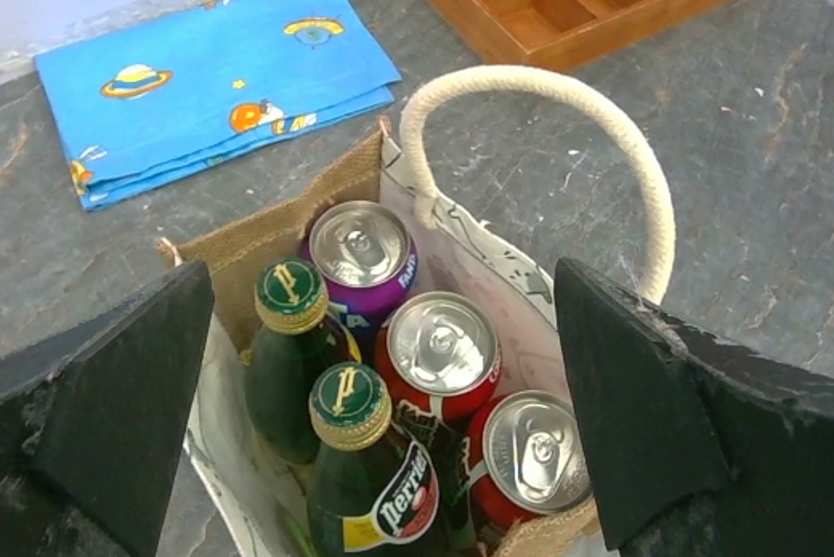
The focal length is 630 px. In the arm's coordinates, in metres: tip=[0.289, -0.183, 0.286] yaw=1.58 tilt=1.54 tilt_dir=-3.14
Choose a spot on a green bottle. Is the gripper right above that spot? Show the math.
Green bottle: at (377, 525)
Where the gripper would land: (377, 411)
Gap right in the picture ≈ 0.000 m
Gap up in the picture ≈ -0.029 m
Picture right, in the arm's axes = (cos(yaw), sin(yaw)) = (cos(1.58), sin(1.58)) = (-0.009, 1.000)
Picture up, in the arm's axes = (-sin(yaw), cos(yaw)) = (-1.000, -0.009)
Move = gap right * picture right + gap up * picture up = 0.000 * (-0.009, 1.000) + (-0.029) * (-1.000, -0.009) = (0.029, 0.000) m
Goal = tip + move = (0.289, -0.183) + (0.029, 0.000) = (0.318, -0.183) m
Length of the move = sqrt(0.029^2 + 0.000^2) = 0.029 m
Lined up (within 0.02 m)? 0.029 >= 0.02, so no
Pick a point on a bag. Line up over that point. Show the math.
Bag: at (257, 493)
Where the gripper would land: (377, 411)
Gap right in the picture ≈ -0.059 m
Gap up in the picture ≈ -0.004 m
Picture right, in the arm's axes = (cos(yaw), sin(yaw)) = (cos(1.58), sin(1.58)) = (-0.009, 1.000)
Picture up, in the arm's axes = (-sin(yaw), cos(yaw)) = (-1.000, -0.009)
Move = gap right * picture right + gap up * picture up = -0.059 * (-0.009, 1.000) + (-0.004) * (-1.000, -0.009) = (0.005, -0.059) m
Goal = tip + move = (0.289, -0.183) + (0.005, -0.059) = (0.294, -0.242) m
Length of the move = sqrt(0.005^2 + (-0.059)^2) = 0.059 m
Lined up before moving (within 0.02 m)? 0.059 >= 0.02, so no
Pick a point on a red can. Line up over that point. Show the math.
Red can: at (438, 352)
Where the gripper would land: (377, 411)
Gap right in the picture ≈ 0.029 m
Gap up in the picture ≈ 0.047 m
Picture right, in the arm's axes = (cos(yaw), sin(yaw)) = (cos(1.58), sin(1.58)) = (-0.009, 1.000)
Picture up, in the arm's axes = (-sin(yaw), cos(yaw)) = (-1.000, -0.009)
Move = gap right * picture right + gap up * picture up = 0.029 * (-0.009, 1.000) + 0.047 * (-1.000, -0.009) = (-0.047, 0.029) m
Goal = tip + move = (0.289, -0.183) + (-0.047, 0.029) = (0.242, -0.154) m
Length of the move = sqrt((-0.047)^2 + 0.029^2) = 0.055 m
Lined up before moving (within 0.02 m)? 0.055 >= 0.02, so no
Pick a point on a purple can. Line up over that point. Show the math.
Purple can: at (360, 244)
Where the gripper would land: (377, 411)
Gap right in the picture ≈ -0.009 m
Gap up in the picture ≈ 0.106 m
Picture right, in the arm's axes = (cos(yaw), sin(yaw)) = (cos(1.58), sin(1.58)) = (-0.009, 1.000)
Picture up, in the arm's axes = (-sin(yaw), cos(yaw)) = (-1.000, -0.009)
Move = gap right * picture right + gap up * picture up = -0.009 * (-0.009, 1.000) + 0.106 * (-1.000, -0.009) = (-0.106, -0.010) m
Goal = tip + move = (0.289, -0.183) + (-0.106, -0.010) = (0.183, -0.193) m
Length of the move = sqrt((-0.106)^2 + (-0.010)^2) = 0.106 m
Lined up before moving (within 0.02 m)? 0.106 >= 0.02, so no
